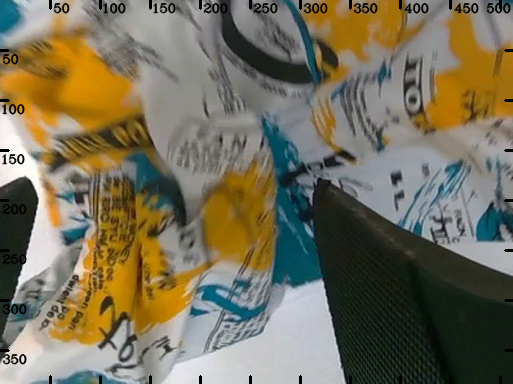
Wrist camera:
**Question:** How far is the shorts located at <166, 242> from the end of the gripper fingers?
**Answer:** 2.4 inches

